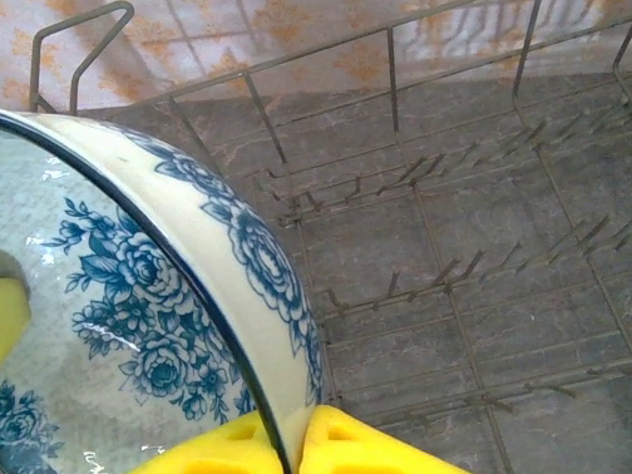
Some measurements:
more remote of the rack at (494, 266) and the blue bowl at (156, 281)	The rack
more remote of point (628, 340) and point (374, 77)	Point (374, 77)
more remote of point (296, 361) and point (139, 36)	Point (139, 36)
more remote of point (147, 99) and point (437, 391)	Point (147, 99)
